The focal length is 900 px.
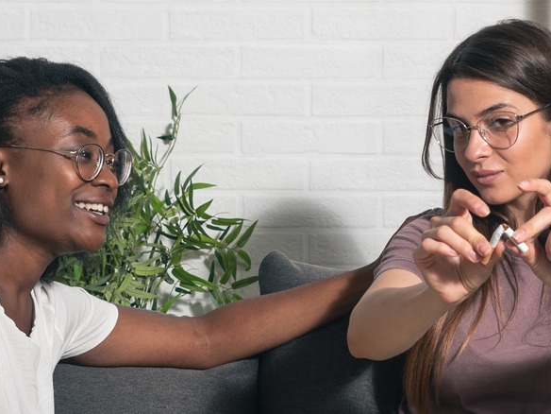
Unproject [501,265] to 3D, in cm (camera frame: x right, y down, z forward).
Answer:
(45, 12, 179)

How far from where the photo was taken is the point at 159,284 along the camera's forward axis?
2480 millimetres

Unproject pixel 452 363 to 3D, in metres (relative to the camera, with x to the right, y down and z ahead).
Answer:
(0.34, 0.30, 1.72)

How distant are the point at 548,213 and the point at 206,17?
4.84 feet

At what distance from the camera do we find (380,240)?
2.57 m

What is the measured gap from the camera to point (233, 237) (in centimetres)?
244

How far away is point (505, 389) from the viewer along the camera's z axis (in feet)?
5.53

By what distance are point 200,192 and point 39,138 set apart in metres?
1.06

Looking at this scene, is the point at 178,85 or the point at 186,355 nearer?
the point at 186,355

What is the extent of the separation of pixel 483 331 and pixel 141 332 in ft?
2.25

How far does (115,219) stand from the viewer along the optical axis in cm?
203

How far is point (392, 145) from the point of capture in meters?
2.55

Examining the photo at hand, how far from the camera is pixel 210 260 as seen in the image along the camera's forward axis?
257 centimetres

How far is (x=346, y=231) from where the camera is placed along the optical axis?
256 centimetres

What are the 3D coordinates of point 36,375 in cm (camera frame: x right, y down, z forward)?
(-43, 30, 159)

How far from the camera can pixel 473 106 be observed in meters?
1.68

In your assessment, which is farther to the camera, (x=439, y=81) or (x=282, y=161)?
(x=282, y=161)

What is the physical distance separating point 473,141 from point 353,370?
22.1 inches

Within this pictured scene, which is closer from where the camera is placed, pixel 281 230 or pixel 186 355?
pixel 186 355

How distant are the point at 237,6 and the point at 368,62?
0.40 m

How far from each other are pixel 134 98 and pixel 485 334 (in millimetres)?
1266
